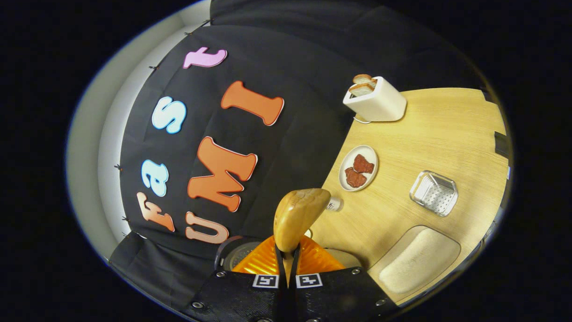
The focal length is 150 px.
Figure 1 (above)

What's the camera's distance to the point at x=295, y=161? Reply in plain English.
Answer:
Roughly 745 millimetres.
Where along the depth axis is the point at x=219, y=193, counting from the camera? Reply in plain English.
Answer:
Somewhere near 712 millimetres.
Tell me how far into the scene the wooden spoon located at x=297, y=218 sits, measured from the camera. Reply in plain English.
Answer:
Somewhere near 92 millimetres.
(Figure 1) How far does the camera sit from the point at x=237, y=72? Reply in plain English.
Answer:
Roughly 587 millimetres from the viewpoint.
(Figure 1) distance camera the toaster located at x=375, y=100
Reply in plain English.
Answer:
Roughly 370 millimetres from the viewpoint.
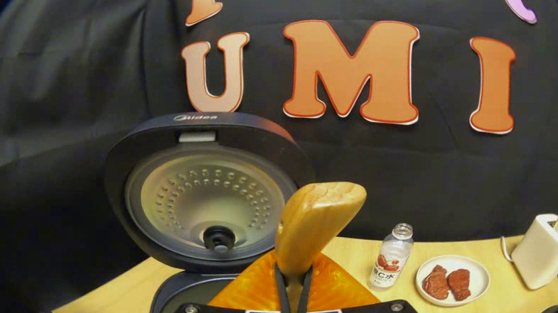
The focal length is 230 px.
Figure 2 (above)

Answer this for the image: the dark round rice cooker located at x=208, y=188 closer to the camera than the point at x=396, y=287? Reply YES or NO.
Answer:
YES
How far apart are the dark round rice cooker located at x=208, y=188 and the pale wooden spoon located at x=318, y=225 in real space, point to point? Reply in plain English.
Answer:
About 153 millimetres, straight-line.
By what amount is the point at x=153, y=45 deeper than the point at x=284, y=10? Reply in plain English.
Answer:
Depth difference is 241 millimetres.
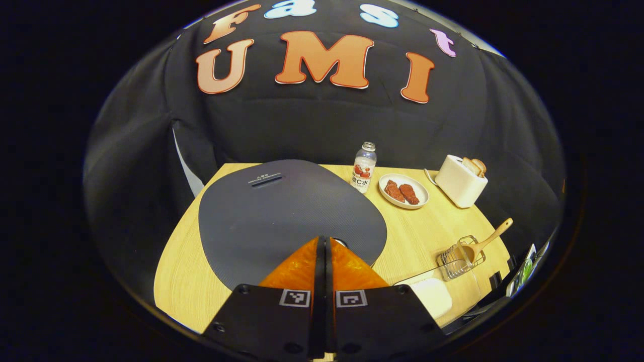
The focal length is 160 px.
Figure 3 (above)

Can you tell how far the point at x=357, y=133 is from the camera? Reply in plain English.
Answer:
Roughly 617 millimetres.
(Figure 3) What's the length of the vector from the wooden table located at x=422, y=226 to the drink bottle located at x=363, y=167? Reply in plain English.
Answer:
Straight line: 267 millimetres.
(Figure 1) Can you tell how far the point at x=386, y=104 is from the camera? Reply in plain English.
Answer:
The point at x=386, y=104 sits about 364 millimetres away.
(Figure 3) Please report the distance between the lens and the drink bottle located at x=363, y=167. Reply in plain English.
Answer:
The depth is 453 millimetres.
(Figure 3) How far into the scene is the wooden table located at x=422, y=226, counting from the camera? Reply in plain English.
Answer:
The camera is 381 millimetres from the wooden table located at x=422, y=226.
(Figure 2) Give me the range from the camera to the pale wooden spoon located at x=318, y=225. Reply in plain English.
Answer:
Looks like 93 millimetres.
